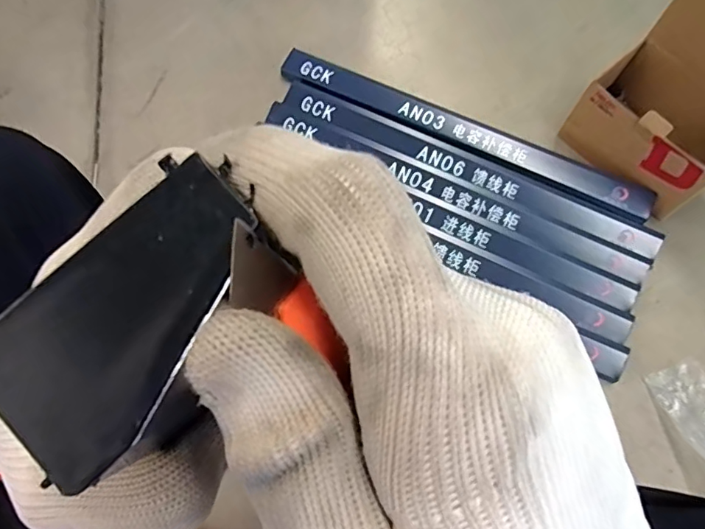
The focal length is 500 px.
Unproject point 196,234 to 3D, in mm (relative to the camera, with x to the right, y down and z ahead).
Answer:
(-31, -6, 101)

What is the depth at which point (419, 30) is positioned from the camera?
122.4cm

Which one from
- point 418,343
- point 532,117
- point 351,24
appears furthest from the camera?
point 351,24

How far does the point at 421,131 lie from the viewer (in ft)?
3.45

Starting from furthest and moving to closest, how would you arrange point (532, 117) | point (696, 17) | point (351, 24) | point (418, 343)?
point (351, 24)
point (532, 117)
point (696, 17)
point (418, 343)

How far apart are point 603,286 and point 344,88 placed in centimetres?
66.6

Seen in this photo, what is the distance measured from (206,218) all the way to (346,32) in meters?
1.26

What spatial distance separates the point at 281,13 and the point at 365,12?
0.21 m

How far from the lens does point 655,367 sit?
3.005 feet

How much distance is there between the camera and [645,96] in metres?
1.04

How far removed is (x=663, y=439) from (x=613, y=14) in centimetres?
99.9

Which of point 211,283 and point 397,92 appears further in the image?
point 397,92

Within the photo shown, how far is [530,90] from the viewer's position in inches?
45.14

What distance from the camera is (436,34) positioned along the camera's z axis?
1.22m

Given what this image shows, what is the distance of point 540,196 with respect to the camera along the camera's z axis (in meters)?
1.00

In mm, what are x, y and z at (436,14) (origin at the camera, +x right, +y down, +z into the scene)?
(209, -622, 1248)

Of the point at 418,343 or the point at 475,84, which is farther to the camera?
the point at 475,84

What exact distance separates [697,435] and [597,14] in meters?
0.99

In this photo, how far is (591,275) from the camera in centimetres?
95.1

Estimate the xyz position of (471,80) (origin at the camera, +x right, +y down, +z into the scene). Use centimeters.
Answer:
(27.6, -42.6, 116.3)

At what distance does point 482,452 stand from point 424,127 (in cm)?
102.3

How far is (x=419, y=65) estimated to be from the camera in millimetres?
1183

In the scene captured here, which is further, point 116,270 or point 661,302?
point 661,302
